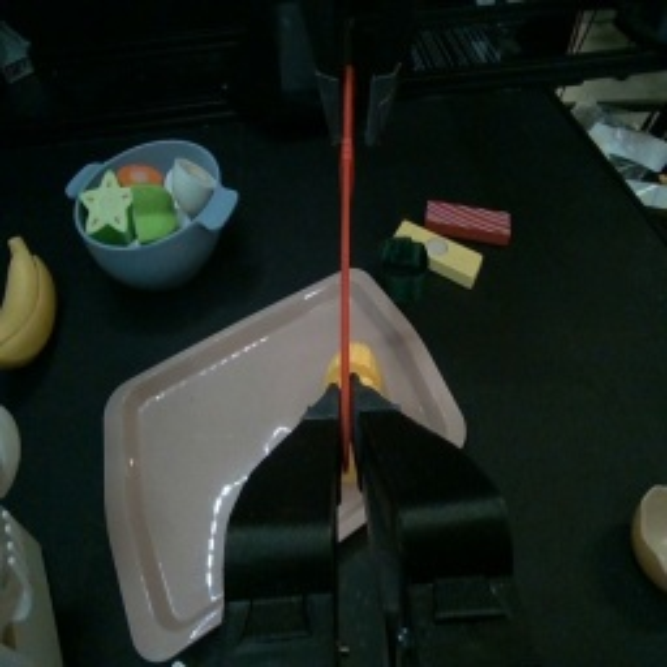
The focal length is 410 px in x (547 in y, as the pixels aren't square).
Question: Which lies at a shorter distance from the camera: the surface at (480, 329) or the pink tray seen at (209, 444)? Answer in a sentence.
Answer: Comparing the surface at (480, 329) and the pink tray seen at (209, 444), the smaller distance from the camera belongs to the pink tray seen at (209, 444).

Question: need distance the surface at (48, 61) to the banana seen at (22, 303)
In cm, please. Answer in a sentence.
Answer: The actual distance between the surface at (48, 61) and the banana seen at (22, 303) is close to 45.0 cm.

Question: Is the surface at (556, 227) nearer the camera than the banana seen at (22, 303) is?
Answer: no

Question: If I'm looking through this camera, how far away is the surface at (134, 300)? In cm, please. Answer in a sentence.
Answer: The surface at (134, 300) has a depth from the camera of 35.9 cm.

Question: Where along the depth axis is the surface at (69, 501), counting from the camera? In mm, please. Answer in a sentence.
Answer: The surface at (69, 501) appears at a camera distance of 268 mm.

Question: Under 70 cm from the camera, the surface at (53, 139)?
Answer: yes

